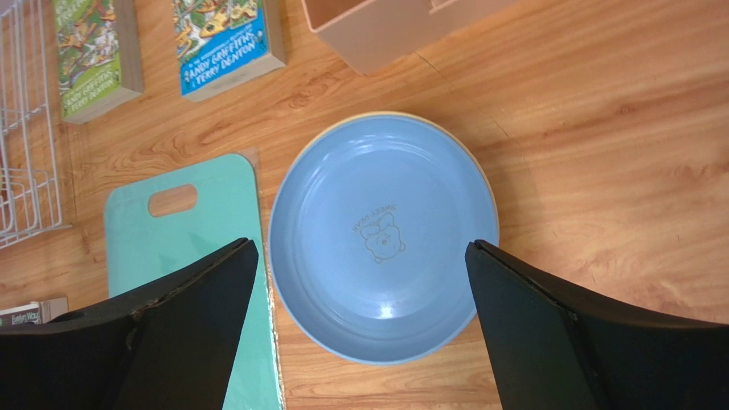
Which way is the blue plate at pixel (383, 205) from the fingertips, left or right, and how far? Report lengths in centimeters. right: 2.1
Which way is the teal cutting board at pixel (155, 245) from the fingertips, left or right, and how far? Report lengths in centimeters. left: 24.8
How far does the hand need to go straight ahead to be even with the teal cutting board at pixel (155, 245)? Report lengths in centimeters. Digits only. 16.1
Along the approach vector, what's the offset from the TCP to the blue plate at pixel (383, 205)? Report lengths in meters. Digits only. 0.120
